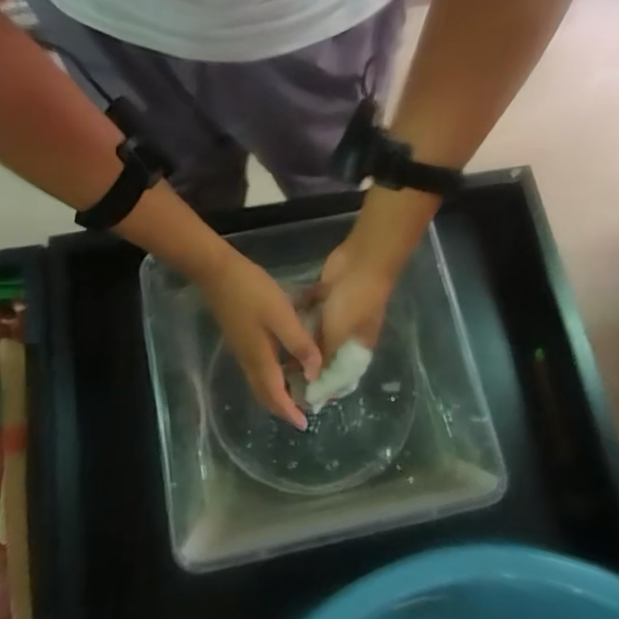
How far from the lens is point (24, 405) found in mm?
514

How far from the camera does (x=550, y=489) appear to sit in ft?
1.89

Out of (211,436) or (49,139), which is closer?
(49,139)

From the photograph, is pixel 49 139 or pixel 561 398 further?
pixel 561 398

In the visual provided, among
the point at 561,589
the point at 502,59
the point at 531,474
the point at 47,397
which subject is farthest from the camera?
the point at 531,474

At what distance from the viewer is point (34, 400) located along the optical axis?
521 mm

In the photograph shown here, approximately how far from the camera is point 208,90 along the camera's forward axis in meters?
0.48

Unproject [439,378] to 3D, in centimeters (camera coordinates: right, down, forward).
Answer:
(14.7, 7.8, 55.9)

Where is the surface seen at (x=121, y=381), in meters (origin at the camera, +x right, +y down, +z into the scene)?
(-0.221, 0.085, 0.582)

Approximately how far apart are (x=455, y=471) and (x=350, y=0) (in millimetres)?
457

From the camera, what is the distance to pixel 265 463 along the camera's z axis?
21.92 inches

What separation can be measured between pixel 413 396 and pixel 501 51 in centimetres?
38.3

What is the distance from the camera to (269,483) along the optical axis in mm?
547

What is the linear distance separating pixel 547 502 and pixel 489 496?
0.17 meters

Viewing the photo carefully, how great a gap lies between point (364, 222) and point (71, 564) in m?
0.45

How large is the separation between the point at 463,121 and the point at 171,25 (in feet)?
0.80

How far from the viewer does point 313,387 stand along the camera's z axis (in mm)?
465

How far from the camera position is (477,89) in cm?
31.9

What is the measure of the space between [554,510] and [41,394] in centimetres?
58.4

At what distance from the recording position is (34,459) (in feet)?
1.66

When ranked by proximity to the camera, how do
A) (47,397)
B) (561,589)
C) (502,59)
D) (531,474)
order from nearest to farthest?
(502,59)
(561,589)
(47,397)
(531,474)

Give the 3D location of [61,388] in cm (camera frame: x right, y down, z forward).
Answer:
(-27.0, 8.6, 53.8)

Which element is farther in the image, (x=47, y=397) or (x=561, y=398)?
(x=561, y=398)
